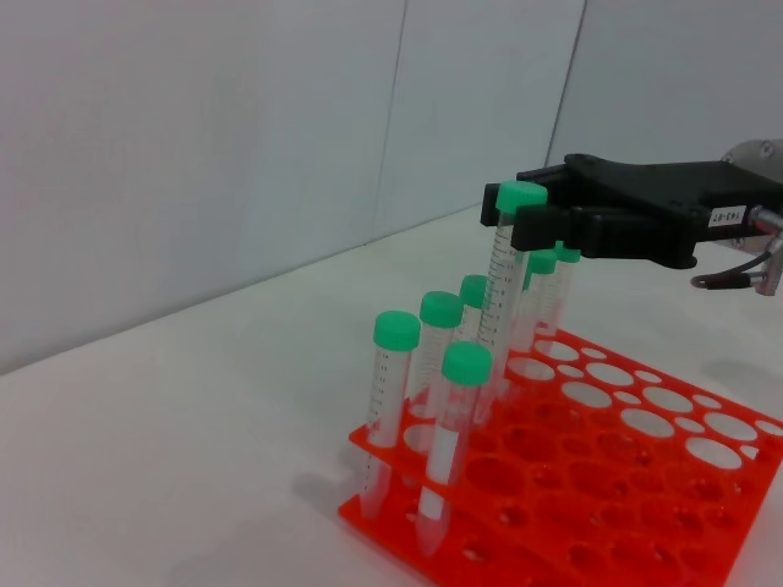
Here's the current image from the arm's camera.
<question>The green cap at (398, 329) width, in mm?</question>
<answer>I'd estimate 20 mm.</answer>
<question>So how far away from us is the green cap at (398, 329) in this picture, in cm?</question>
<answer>32.5 cm.</answer>
